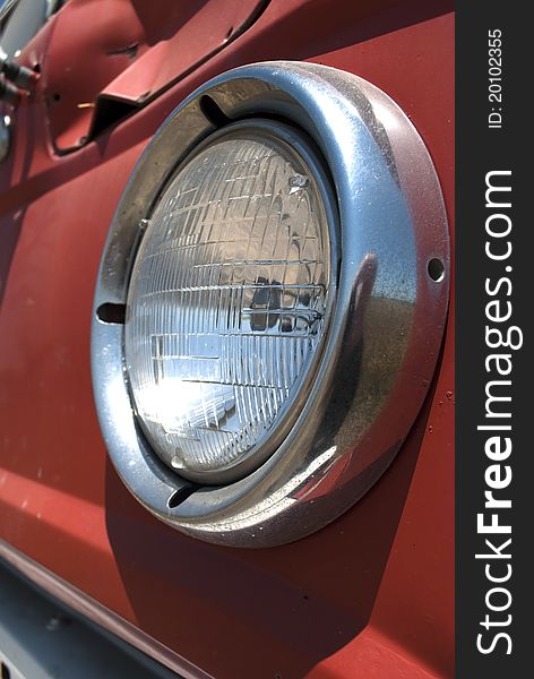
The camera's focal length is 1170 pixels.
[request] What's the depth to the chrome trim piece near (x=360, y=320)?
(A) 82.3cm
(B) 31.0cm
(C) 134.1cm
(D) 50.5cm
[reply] D
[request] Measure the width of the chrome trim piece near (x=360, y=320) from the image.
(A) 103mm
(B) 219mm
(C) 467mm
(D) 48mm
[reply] B
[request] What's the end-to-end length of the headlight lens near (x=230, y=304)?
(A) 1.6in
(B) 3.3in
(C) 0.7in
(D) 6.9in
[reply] D
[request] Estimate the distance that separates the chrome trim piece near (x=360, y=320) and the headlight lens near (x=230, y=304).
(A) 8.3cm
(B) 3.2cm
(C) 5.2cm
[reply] A
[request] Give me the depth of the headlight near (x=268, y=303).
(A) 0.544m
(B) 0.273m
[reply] A
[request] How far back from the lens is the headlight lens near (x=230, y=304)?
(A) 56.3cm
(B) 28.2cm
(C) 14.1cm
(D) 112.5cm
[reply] A
